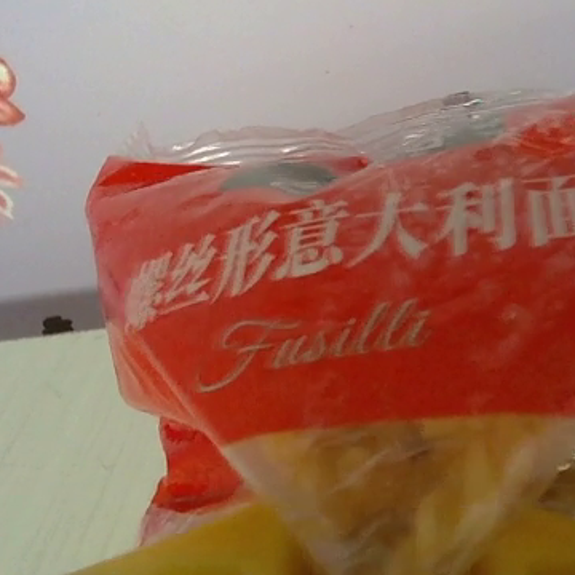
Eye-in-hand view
range to the red spaghetti pack: 9 centimeters
gripper line to the red spaghetti pack, vertical (wrist cam): 3 centimeters up
